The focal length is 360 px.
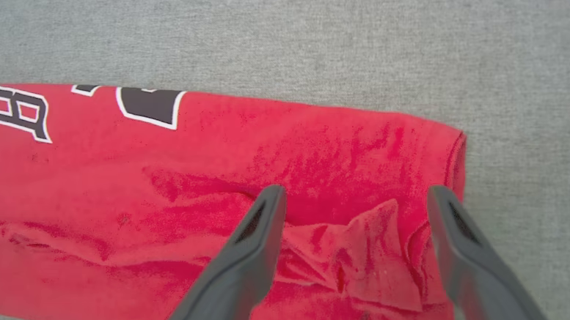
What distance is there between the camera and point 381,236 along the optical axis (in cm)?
15.5

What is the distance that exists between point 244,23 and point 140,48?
2.77 inches

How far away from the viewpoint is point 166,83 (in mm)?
228

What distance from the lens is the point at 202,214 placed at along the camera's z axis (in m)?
0.197

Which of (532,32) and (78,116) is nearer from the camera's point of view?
(532,32)

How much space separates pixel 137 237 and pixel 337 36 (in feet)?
0.504

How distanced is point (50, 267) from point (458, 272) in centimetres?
23.9

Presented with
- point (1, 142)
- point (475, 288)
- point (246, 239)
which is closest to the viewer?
point (475, 288)

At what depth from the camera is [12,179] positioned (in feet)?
0.825

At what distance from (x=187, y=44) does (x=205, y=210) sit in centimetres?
10.2

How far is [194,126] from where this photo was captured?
0.672ft

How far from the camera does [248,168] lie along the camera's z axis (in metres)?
0.189

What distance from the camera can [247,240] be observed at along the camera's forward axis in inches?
3.45

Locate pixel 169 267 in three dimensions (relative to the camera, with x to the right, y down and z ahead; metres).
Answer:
(-0.061, 0.058, 0.203)

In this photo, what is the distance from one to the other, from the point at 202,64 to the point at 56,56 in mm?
115

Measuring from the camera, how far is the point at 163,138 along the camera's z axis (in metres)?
0.211

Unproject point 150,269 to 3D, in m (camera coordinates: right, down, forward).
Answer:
(-0.072, 0.059, 0.207)

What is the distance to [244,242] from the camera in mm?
87

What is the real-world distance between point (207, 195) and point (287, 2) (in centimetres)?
11.7

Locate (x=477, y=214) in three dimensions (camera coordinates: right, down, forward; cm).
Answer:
(9.0, 2.6, 15.6)

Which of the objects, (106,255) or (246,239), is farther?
(106,255)

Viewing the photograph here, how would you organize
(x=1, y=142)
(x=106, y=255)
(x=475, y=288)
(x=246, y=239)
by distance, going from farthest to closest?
(x=1, y=142), (x=106, y=255), (x=246, y=239), (x=475, y=288)

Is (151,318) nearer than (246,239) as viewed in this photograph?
No
